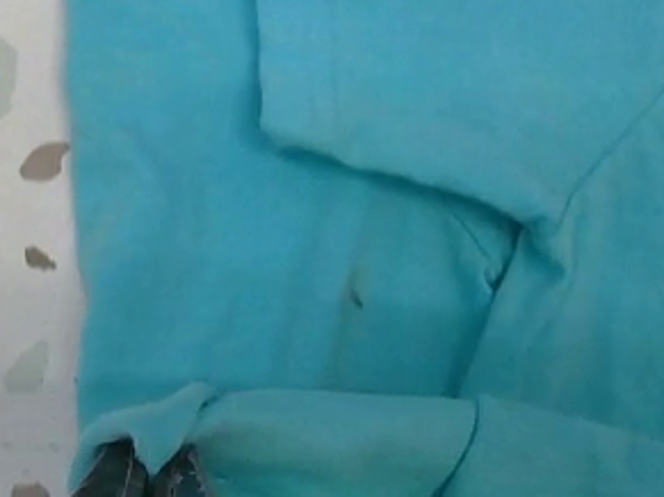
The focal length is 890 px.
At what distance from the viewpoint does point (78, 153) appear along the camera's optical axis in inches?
8.94

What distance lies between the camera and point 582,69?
0.25m

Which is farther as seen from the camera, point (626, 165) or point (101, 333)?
point (626, 165)

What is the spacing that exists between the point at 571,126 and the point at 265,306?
0.308 ft

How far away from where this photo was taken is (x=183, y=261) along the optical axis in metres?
0.23

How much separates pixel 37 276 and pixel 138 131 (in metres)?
0.05

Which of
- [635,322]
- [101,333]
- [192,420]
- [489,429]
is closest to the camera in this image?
[192,420]

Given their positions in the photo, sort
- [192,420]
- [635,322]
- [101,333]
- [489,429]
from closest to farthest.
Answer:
[192,420], [489,429], [101,333], [635,322]

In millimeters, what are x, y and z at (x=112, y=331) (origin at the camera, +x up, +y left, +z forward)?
(-21, 56, 224)

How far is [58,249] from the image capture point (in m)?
0.23

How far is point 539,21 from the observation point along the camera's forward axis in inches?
9.90

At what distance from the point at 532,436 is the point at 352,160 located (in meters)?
0.08

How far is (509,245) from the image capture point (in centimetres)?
24.1

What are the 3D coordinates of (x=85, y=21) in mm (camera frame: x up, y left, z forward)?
(59, 64, 229)

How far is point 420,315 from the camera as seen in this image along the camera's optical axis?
0.778ft

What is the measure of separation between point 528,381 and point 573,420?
51 millimetres

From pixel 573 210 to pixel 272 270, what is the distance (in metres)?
0.08

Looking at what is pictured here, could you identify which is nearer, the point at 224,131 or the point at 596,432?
the point at 596,432

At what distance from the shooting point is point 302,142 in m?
0.23

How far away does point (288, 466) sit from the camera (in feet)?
0.52

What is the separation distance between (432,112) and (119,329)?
0.10 metres

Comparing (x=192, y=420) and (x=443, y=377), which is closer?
(x=192, y=420)

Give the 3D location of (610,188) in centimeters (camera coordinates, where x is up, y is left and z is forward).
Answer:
(1.5, -7.3, 24.9)
